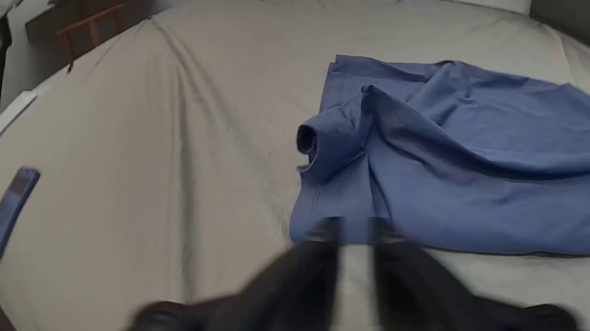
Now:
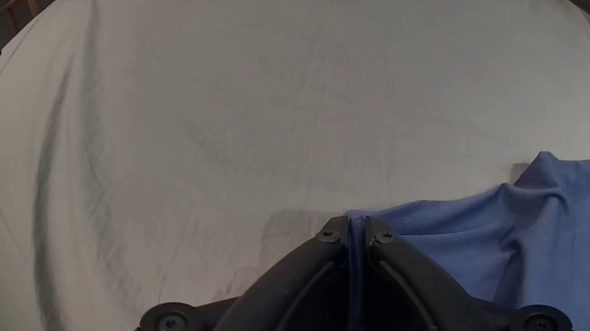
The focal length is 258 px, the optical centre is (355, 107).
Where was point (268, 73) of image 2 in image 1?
[325, 76]
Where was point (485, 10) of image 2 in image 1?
[465, 44]
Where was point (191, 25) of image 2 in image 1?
[270, 53]
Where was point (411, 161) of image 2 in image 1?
hidden
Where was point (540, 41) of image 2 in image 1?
[505, 59]
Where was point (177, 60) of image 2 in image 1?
[268, 69]
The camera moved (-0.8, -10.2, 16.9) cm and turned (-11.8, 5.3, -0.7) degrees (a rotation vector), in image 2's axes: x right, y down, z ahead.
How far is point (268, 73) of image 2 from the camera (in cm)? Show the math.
Match in image 1: (325, 76)
Lens distortion: small
Without the rotation = (325, 76) rotated by (11.8, -5.3, 0.7) degrees = (299, 18)
Disparity in y = 18 - 73 = -55 px
Pixels from centre = 18 - 107 = -89 px
Depth = (focal length * move down - pixels from centre * move ahead) / disparity = (258 * (-10.2) - (-89) * 16.9) / (-55) = (-2631.6 - (-1504.1)) / (-55) = -1127.5 / (-55) = 20.5 cm
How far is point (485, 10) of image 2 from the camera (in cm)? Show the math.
Match in image 1: (465, 44)
Lens distortion: too large to triangulate
Estimated depth ~ 39.4 cm
